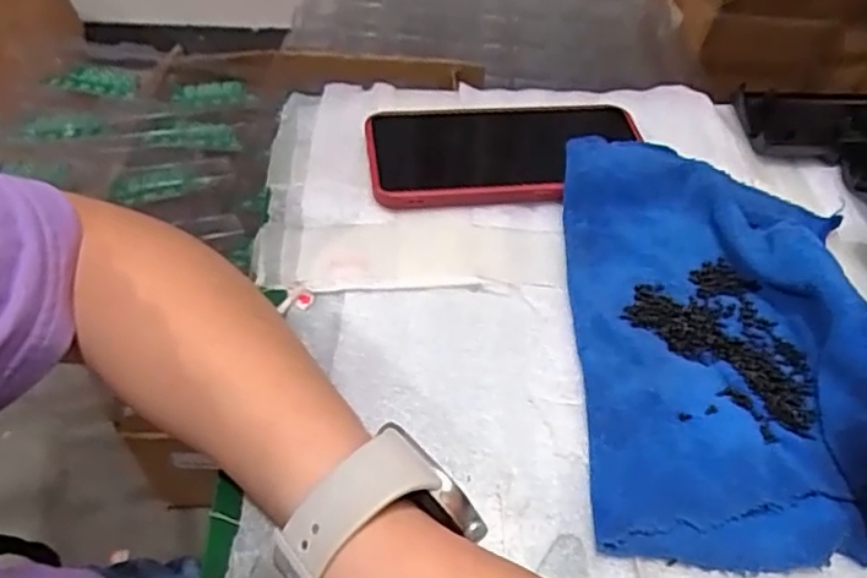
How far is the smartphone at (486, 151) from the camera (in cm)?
42.7
